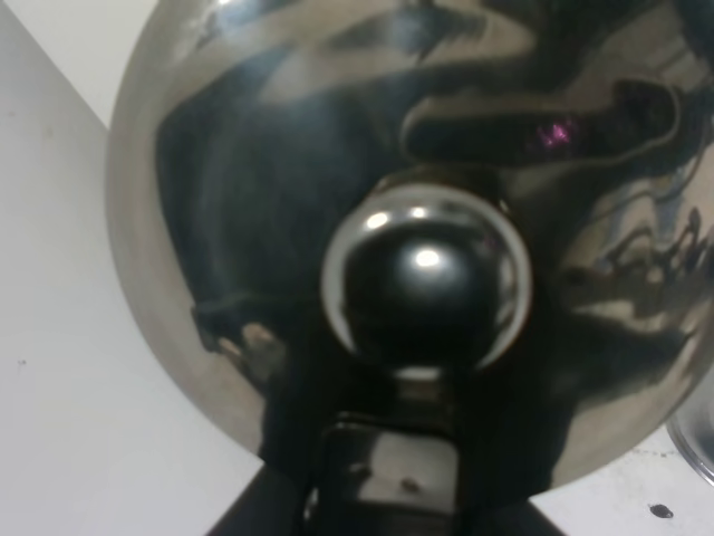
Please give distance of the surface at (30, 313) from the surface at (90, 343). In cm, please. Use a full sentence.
The actual distance between the surface at (30, 313) and the surface at (90, 343) is close to 3.8 centimetres.

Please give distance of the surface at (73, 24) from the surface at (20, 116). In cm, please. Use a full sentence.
The actual distance between the surface at (73, 24) and the surface at (20, 116) is close to 6.2 centimetres.

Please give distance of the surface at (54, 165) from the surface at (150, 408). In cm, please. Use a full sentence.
The actual distance between the surface at (54, 165) and the surface at (150, 408) is close to 15.7 centimetres.

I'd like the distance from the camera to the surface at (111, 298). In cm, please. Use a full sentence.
The depth of the surface at (111, 298) is 41.5 centimetres.

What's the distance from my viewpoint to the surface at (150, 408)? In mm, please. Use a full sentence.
The distance from the camera to the surface at (150, 408) is 428 millimetres.

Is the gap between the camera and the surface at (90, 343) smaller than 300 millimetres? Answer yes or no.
No.

